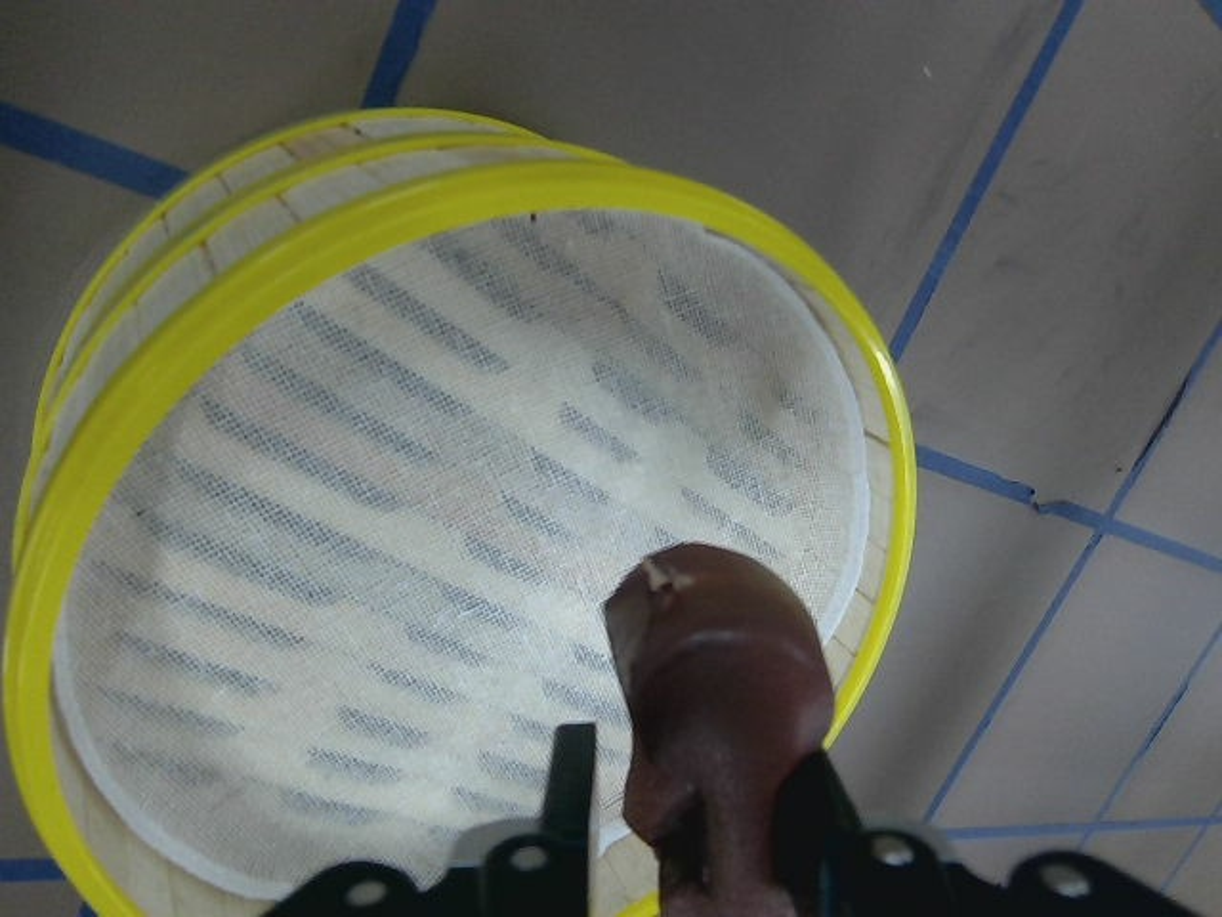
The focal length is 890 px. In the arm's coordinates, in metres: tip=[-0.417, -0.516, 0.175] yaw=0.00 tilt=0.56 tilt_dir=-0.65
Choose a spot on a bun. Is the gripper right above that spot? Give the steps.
Bun: at (716, 698)
Where the gripper would land: (684, 779)
Offset right in the image ~ 0.002 m
Offset up in the image ~ 0.023 m
Image right, in the arm's axes = (cos(yaw), sin(yaw)) = (cos(0.00), sin(0.00)) = (1.000, 0.000)
Image up, in the arm's axes = (-sin(yaw), cos(yaw)) = (0.000, 1.000)
Move = offset right * image right + offset up * image up = 0.002 * (1.000, 0.000) + 0.023 * (0.000, 1.000) = (0.002, 0.023) m
Target = tip + move = (-0.417, -0.516) + (0.002, 0.023) = (-0.415, -0.493) m
Length of the move = sqrt(0.002**2 + 0.023**2) = 0.023 m
Lined up (within 0.02 m)? 0.023 >= 0.02, so no
